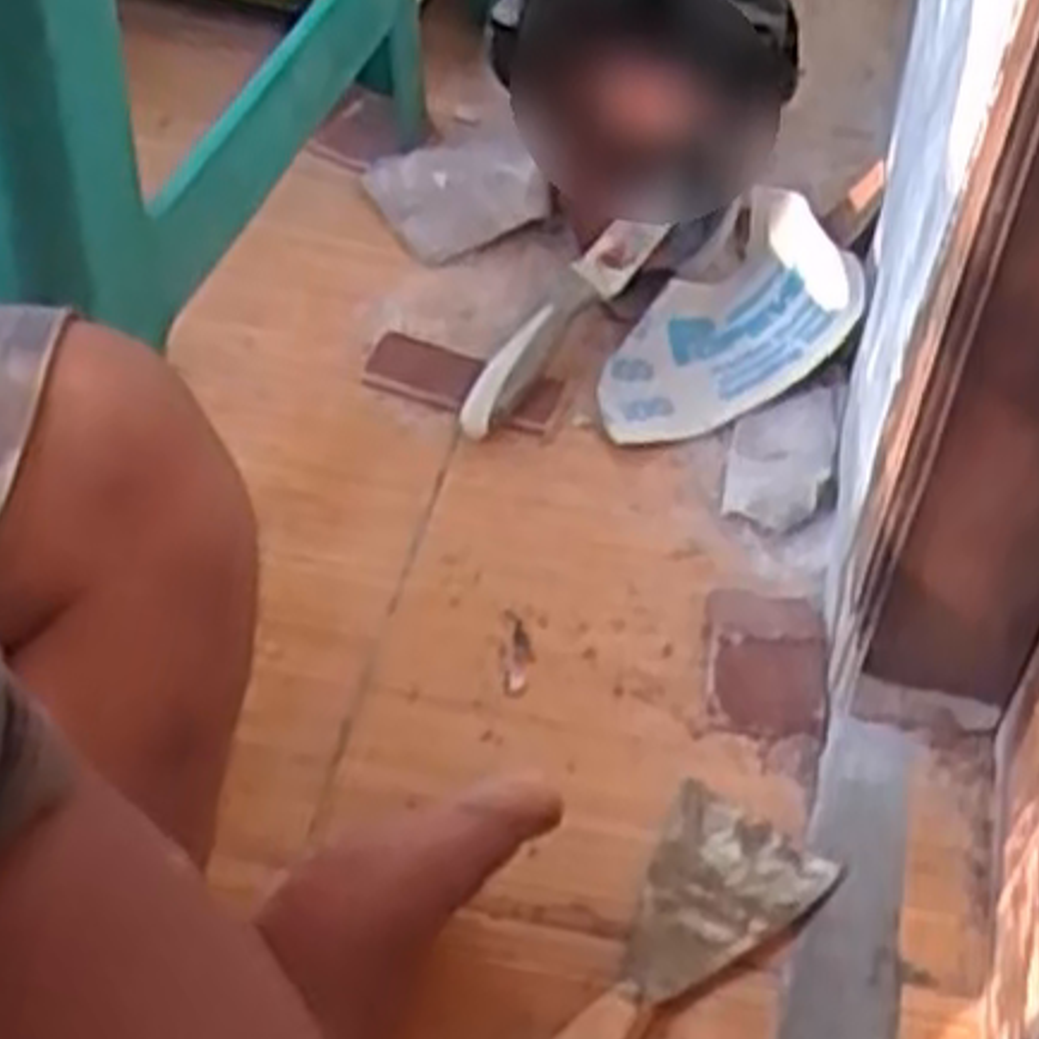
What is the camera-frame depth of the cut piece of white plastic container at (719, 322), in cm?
83.5
